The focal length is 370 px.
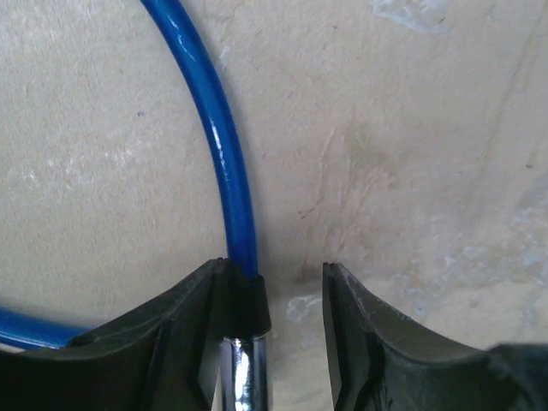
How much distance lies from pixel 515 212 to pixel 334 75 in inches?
4.07

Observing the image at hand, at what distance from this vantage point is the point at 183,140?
0.154 metres

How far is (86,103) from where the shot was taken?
0.151 metres

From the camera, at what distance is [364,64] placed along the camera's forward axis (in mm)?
147

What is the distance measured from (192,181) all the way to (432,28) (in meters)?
0.116

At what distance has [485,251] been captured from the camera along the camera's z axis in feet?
0.543

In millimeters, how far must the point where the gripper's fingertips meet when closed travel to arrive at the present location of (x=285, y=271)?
21

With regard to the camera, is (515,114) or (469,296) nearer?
(515,114)

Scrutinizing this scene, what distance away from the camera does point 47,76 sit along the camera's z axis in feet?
0.486

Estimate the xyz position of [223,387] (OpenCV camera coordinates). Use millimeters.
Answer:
(-21, 75, 153)

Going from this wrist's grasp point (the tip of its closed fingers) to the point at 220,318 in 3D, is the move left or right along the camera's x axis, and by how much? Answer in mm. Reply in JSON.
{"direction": "left", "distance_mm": 19}

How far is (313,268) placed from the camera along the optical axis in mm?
167

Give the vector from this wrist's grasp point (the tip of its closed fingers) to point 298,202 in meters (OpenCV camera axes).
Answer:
(0.010, -0.027, 0.012)

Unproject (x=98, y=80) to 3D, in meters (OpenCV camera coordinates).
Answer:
(-0.069, -0.049, 0.149)

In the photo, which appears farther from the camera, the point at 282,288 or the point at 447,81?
the point at 282,288

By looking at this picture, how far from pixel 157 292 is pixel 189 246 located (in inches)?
1.08

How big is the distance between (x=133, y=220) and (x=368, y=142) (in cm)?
10.6

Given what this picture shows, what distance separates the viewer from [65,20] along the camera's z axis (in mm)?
143

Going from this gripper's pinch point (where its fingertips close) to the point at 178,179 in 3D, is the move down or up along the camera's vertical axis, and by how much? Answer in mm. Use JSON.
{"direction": "up", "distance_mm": 37}

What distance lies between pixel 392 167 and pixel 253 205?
0.205ft

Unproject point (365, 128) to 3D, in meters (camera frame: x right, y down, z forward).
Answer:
(0.038, -0.033, 0.153)

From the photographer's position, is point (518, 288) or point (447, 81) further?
point (518, 288)

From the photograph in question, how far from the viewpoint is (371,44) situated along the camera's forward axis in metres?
0.145

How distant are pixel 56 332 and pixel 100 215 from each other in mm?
59

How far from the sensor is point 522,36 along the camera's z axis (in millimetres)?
144
